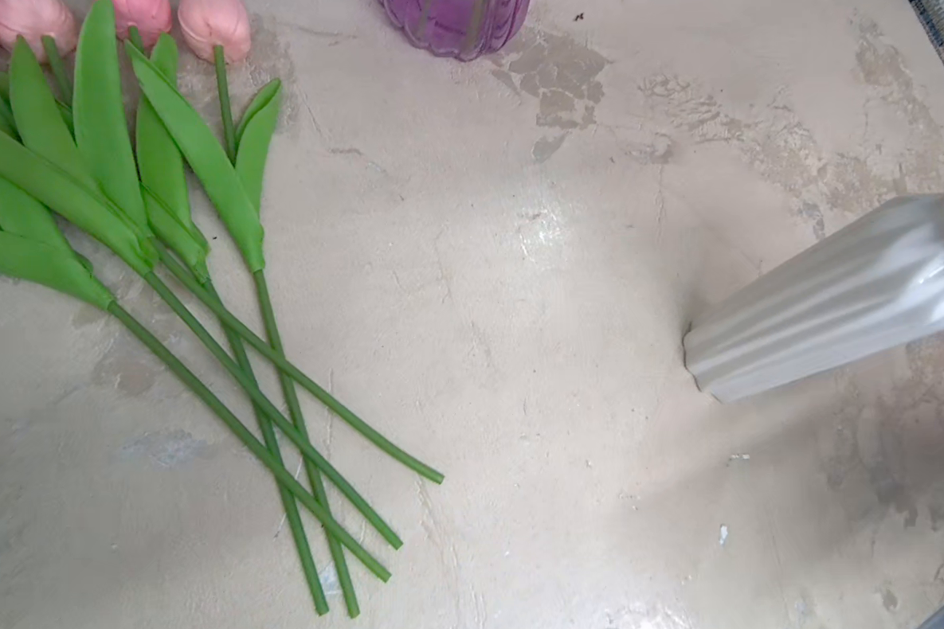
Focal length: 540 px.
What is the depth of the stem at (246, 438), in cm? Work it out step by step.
True size ≈ 17.5 cm
Edge pixels: (112, 304), (387, 579)
Apparent size = sqrt((387 - 112)^2 + (579 - 304)^2) = 389 px
Distance = focal length * true size / apparent size = 540 * 17.5 / 389 = 24.3 cm
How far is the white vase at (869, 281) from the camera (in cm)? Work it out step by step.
True size ≈ 5.9 cm
Edge pixels: (844, 227), (900, 344)
Apparent size = sqrt((900 - 844)^2 + (344 - 227)^2) = 130 px
Distance = focal length * true size / apparent size = 540 * 5.9 / 130 = 24.5 cm
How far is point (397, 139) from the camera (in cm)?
33.3
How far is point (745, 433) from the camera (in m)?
0.359
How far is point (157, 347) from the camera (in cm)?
25.1
